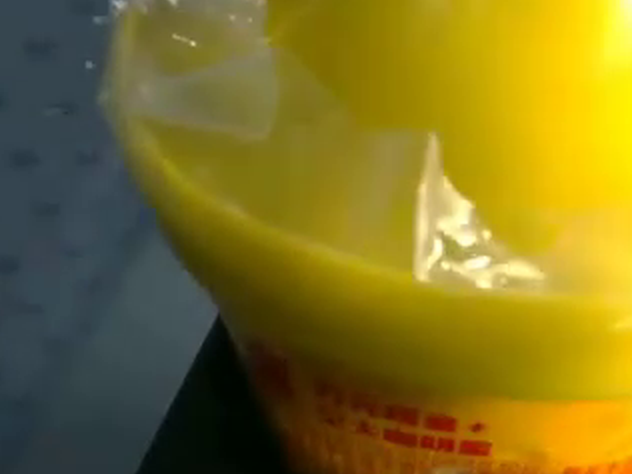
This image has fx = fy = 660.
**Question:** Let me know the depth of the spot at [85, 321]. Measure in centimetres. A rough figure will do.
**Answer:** about 27 cm

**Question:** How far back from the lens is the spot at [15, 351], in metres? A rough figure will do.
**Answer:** about 0.24 m

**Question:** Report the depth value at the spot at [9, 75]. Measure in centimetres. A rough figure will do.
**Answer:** about 21 cm

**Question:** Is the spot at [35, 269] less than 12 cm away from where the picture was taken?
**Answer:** no

